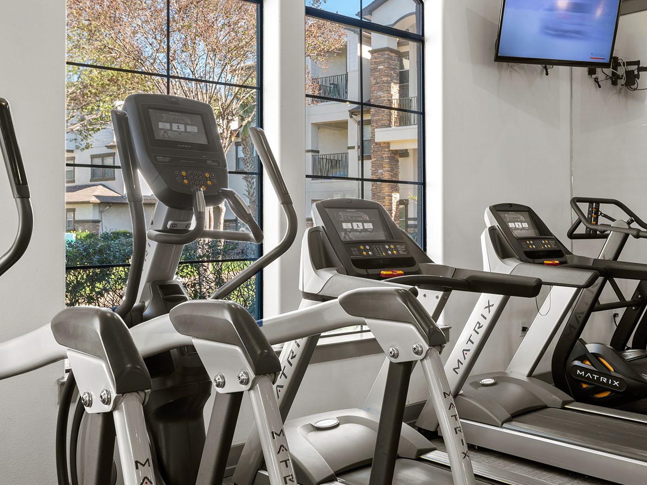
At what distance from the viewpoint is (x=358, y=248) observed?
10.6 feet

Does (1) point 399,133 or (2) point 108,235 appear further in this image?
(1) point 399,133

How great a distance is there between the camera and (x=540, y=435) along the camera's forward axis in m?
3.74

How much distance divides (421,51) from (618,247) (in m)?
1.83

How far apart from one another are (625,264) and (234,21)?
254 centimetres

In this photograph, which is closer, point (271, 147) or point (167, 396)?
point (167, 396)

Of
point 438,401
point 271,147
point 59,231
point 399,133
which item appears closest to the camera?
point 438,401

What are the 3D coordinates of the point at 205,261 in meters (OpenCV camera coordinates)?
(-0.62, 0.10, 4.01)

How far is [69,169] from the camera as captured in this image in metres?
3.60

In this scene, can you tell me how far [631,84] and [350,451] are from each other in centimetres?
381

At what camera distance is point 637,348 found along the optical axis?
4908mm

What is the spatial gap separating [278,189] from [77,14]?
1864 millimetres

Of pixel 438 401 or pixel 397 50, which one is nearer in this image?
pixel 438 401

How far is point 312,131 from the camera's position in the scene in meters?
4.57

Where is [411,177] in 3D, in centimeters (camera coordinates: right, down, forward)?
(58, -43, 497)

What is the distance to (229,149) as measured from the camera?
4.11 meters

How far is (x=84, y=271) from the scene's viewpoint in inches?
143

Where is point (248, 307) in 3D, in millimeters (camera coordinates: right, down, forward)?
(-403, 350, 4076)

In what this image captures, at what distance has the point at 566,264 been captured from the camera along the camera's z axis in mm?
4257

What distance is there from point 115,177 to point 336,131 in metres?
1.48

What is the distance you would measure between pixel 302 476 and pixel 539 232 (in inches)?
87.8

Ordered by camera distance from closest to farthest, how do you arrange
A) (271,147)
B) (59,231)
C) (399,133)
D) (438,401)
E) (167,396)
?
(438,401) < (167,396) < (59,231) < (271,147) < (399,133)

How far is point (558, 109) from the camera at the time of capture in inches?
224
